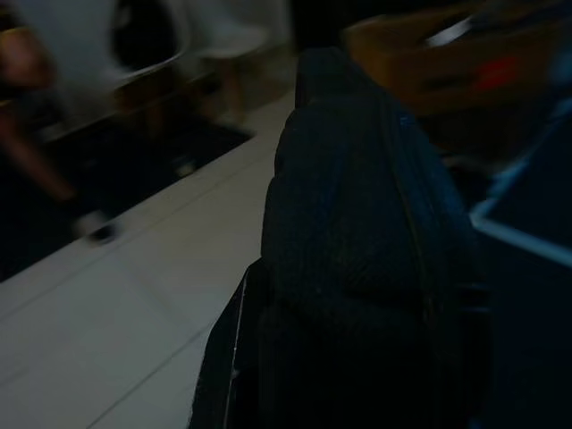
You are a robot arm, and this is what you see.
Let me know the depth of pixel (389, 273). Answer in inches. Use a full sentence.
Pixel (389, 273) appears at a camera distance of 2.5 in.

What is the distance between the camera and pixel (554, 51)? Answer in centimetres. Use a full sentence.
The depth of pixel (554, 51) is 85.3 cm.

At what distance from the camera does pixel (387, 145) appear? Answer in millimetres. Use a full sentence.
In camera coordinates, pixel (387, 145) has a depth of 80 mm.

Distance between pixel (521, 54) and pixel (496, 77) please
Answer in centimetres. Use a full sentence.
A straight line from pixel (521, 54) to pixel (496, 77) would be 6.9 cm long.

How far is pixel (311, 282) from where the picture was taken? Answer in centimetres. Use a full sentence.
In this image, the depth of pixel (311, 282) is roughly 6.4 cm.

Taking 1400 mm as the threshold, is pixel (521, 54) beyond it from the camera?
no

